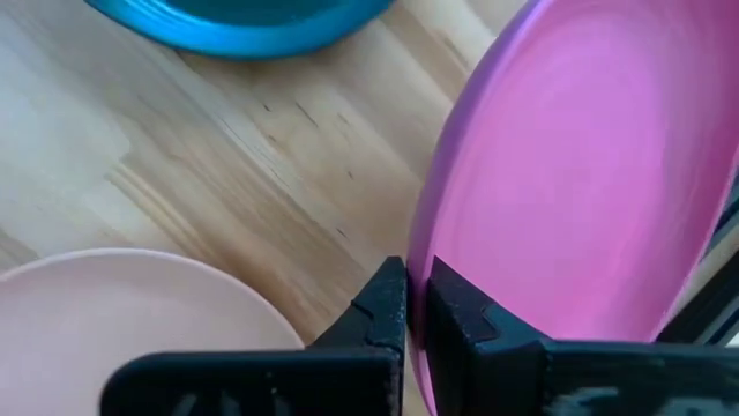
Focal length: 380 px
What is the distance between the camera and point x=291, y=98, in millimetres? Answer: Approx. 206 mm.
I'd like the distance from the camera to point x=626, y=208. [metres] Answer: Approx. 0.163 m.
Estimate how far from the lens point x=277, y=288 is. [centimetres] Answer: Approx. 21.4 cm.
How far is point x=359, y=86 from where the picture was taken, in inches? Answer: Approx. 8.3 in.
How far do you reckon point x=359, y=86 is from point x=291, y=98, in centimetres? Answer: Approx. 3.9 cm.
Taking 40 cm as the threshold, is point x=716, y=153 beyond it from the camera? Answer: Nope.
